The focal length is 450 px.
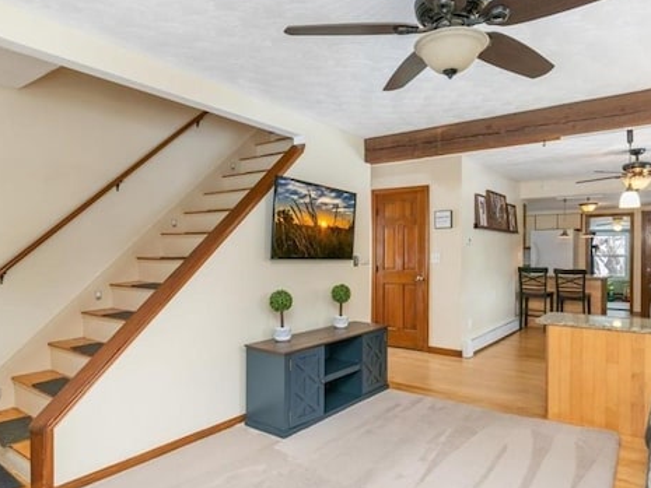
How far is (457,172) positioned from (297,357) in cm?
319

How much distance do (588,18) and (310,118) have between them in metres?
2.31

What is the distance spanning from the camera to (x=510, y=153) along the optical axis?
5.11 m

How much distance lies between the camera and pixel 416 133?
14.5 ft

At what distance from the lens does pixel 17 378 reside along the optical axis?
3288 mm

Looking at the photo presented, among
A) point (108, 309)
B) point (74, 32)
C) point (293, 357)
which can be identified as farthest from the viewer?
point (108, 309)

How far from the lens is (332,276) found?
4.28 m

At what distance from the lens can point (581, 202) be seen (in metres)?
8.26

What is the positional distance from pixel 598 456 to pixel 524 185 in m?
5.39

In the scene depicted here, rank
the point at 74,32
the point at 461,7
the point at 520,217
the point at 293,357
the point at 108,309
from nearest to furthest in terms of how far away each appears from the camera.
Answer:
the point at 461,7 → the point at 74,32 → the point at 293,357 → the point at 108,309 → the point at 520,217

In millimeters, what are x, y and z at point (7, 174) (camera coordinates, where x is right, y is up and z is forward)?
(-2299, 504, 3415)

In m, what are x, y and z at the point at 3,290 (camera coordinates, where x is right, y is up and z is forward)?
(-2.31, -0.34, 3.37)

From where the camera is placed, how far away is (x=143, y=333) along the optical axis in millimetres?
2806

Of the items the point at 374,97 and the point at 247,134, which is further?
the point at 247,134

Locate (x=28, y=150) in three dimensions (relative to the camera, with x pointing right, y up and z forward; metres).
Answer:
(-2.21, 0.70, 3.52)

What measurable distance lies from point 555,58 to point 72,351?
3.79 metres

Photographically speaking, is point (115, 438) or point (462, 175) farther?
point (462, 175)

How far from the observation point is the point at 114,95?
13.2 feet

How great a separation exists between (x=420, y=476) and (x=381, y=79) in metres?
2.55

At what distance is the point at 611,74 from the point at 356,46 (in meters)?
1.79

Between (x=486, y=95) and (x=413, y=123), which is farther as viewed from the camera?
(x=413, y=123)

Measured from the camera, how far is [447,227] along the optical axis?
5.33 meters

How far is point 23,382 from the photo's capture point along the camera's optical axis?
3229 millimetres
